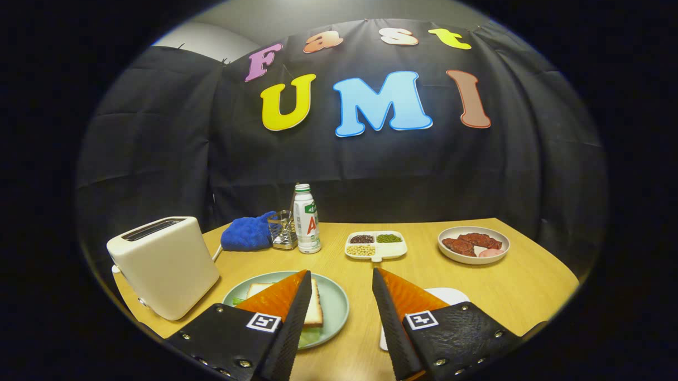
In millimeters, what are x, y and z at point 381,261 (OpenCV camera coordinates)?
(104, 199, 405)

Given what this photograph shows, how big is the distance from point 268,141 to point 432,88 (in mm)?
734

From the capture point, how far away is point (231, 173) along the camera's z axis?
0.866 m

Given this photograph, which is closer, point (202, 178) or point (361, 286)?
point (361, 286)

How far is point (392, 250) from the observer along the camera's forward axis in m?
0.434

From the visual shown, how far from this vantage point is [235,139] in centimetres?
83.8

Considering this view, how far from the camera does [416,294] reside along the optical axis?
8.8cm

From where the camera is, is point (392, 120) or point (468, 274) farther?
point (392, 120)

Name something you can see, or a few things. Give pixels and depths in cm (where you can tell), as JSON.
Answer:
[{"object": "toaster", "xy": [162, 265]}, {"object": "bottle", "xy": [306, 219], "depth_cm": 44.9}, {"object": "green plate", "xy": [333, 304], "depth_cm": 24.6}]

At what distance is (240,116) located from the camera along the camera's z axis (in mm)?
825

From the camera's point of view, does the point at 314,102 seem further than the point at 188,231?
Yes

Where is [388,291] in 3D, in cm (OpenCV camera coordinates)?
(3.2, 7.4, 9.7)

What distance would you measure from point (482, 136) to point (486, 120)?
0.078m

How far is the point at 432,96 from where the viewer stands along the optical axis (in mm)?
505

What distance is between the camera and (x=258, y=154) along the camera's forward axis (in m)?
0.794

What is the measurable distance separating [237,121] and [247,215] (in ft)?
1.938

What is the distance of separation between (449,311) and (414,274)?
0.323 m

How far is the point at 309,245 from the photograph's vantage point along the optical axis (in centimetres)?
46.6
